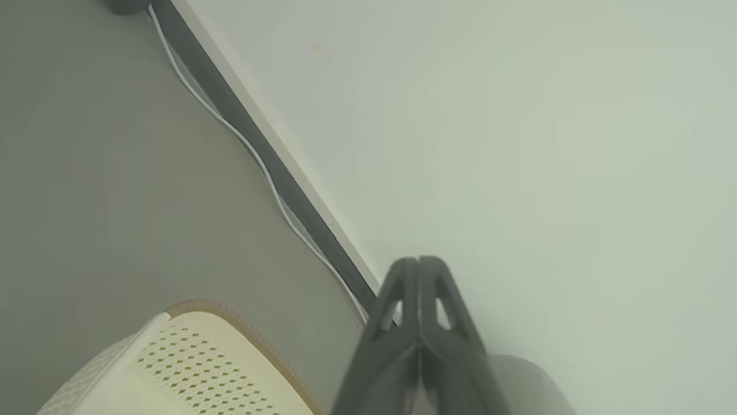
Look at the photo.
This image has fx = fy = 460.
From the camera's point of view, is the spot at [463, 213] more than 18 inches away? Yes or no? Yes
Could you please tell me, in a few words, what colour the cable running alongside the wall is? White
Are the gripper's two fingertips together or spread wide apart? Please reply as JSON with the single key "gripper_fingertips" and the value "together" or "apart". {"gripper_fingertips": "together"}
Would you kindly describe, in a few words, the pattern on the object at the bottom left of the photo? Rows of small holes
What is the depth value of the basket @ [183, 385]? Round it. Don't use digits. Twenty-one inches
